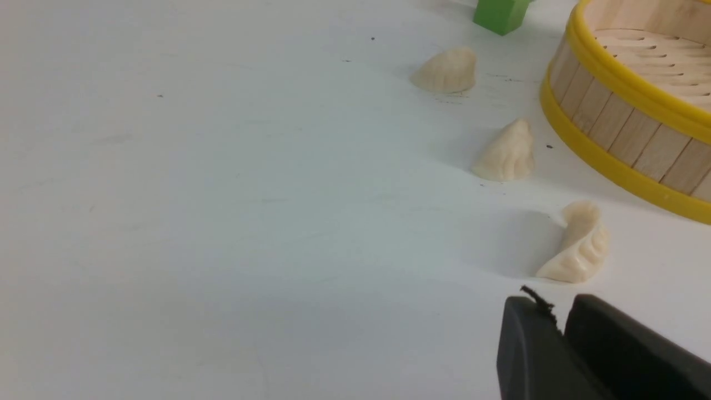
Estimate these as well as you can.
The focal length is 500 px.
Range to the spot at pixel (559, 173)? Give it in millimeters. around 332 mm
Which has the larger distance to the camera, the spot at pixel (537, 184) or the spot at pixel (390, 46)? the spot at pixel (390, 46)
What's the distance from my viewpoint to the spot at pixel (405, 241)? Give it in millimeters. around 272 mm
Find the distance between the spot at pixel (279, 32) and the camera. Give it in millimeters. around 418 mm
